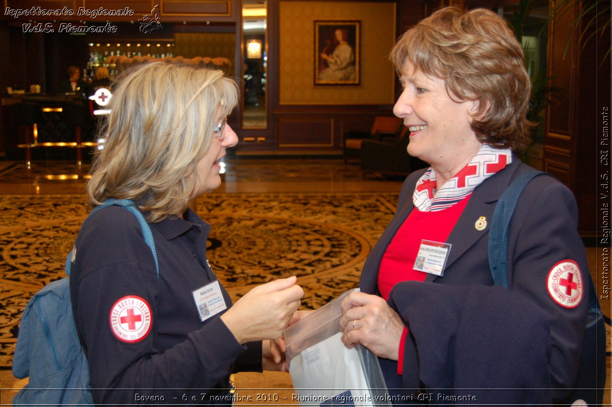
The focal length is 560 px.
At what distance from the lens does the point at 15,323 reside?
383 cm

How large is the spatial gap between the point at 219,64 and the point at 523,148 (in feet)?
14.5

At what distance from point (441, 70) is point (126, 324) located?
41.2 inches

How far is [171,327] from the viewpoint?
1.35m

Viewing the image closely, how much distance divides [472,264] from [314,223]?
17.8 ft

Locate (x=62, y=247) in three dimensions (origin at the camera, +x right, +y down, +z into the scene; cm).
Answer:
(-249, 45, 568)

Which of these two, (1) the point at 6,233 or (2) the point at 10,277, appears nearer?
(2) the point at 10,277

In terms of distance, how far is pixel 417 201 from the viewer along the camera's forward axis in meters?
1.74

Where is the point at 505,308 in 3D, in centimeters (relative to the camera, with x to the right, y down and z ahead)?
(42, 22, 116)

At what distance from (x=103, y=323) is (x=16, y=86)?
14.0 metres

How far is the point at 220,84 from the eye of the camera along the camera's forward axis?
59.3 inches

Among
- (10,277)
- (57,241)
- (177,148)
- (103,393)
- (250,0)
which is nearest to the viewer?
(103,393)

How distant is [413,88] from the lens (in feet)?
5.37

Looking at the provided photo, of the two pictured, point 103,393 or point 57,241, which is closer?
point 103,393

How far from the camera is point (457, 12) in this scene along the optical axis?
5.22 ft

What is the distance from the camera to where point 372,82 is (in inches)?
539

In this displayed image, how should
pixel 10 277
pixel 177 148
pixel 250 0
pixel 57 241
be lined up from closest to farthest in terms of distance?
pixel 177 148 → pixel 10 277 → pixel 57 241 → pixel 250 0

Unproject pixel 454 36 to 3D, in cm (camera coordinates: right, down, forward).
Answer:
(41, -45, 151)

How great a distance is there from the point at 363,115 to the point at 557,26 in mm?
7648

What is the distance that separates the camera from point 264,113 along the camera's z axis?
1366cm

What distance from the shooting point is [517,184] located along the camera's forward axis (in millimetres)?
1408

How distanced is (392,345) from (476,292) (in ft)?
0.90
